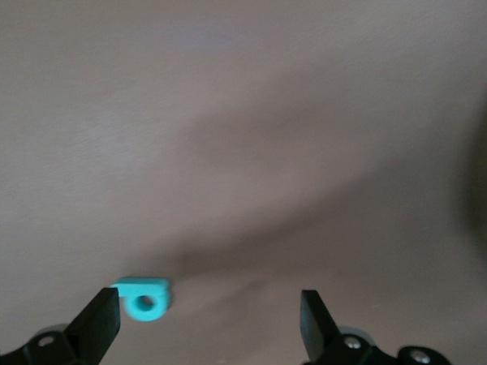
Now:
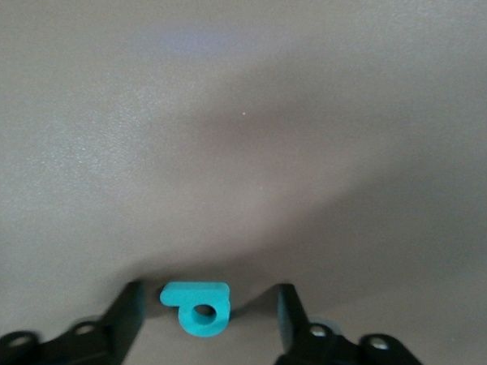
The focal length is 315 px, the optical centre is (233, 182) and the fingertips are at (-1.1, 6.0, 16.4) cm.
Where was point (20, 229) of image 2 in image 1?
[10, 229]
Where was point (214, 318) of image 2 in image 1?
[154, 306]
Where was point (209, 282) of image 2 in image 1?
[151, 278]
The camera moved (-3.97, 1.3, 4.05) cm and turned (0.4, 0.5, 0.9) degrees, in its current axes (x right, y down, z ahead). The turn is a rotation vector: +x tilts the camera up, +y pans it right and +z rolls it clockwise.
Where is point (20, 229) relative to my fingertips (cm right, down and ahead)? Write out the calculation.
In image 1: (10, 229)
Lens distortion: small, but there's too little parallax to triangulate reliably
Depth by eye ≈ 14.8 cm
Right of the camera = (x - centre x) × depth / focal length = (20 - 233) × 14.8 / 315 = -10.0 cm
Down from the camera = (y - centre y) × depth / focal length = (229 - 182) × 14.8 / 315 = 2.2 cm
Offset = (right, down, depth) - fingertips = (-10.0, 2.2, 14.8) - (-1.1, 6.0, 16.4) = (-8.9, -3.8, -1.6) cm
Between the fingers? no
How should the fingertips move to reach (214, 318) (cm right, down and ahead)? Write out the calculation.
In image 1: (154, 306)
Lens distortion: small
Corrected for the turn = (154, 306) rotated by (-0.4, -0.5, -0.9) degrees = (153, 310)
Parallax in x = 153 - 214 = -61 px
Pixels from centre = 153 - 233 = -80 px
Depth = (focal length × move right - pixels from centre × move ahead) / parallax = (315 × (-3.97) - (-80) × 4.05) / (-61) = (-1250.55 - (-324)) / (-61) = -926.55 / (-61) = 15.2 cm
Right of the camera = (x - centre x) × depth / focal length = (214 - 233) × 15.2 / 315 = -0.9 cm
Down from the camera = (y - centre y) × depth / focal length = (318 - 182) × 15.2 / 315 = 6.6 cm
Offset = (right, down, depth) - fingertips = (-0.9, 6.6, 15.2) - (-1.1, 6.0, 16.4) = (0.2, 0.6, -1.2) cm
Between the fingers? yes
